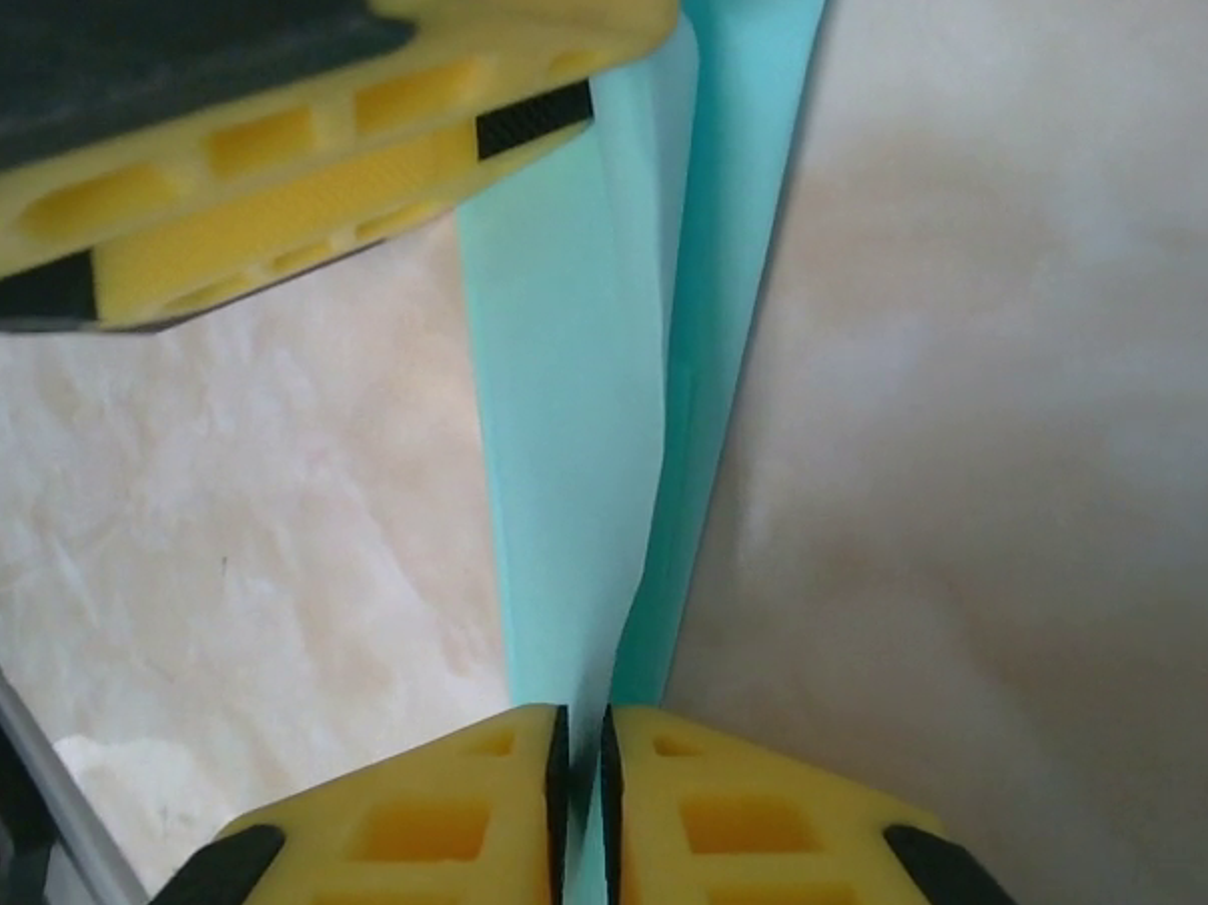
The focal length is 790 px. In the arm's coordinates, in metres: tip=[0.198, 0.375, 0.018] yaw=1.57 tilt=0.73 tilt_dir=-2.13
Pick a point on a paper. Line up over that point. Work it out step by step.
Paper: pixel (571, 455)
Where the gripper would land: (598, 735)
Error right in the picture ≈ -0.007 m
Error up in the picture ≈ 0.034 m
Picture right, in the arm's axes = (cos(yaw), sin(yaw)) = (cos(1.57), sin(1.57)) = (0.001, 1.000)
Picture up, in the arm's axes = (-sin(yaw), cos(yaw)) = (-1.000, 0.001)
Move = error right · picture right + error up · picture up = -0.007 · (0.001, 1.000) + 0.034 · (-1.000, 0.001) = (-0.034, -0.007) m
New position = tip + move = (0.198, 0.375) + (-0.034, -0.007) = (0.164, 0.368) m
Length of the move = √((-0.034)² + (-0.007)²) = 0.035 m
Already lined up (within 0.02 m)? 0.035 ≥ 0.02, so no
